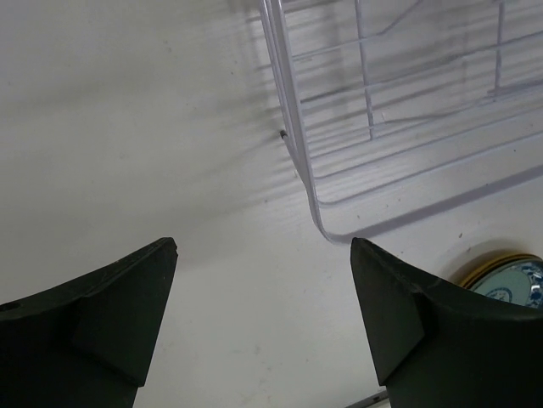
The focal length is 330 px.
Give me the depth of the point at <227, 20>. Answer in cm. Digits only.
22.0
At what distance from the camera does the point at <399, 18> appear, in cm? Digits only.
24.7
How far apart are the point at <65, 286> and the point at <227, 20> in real space, point to point, in cm? Digits only.
19.7
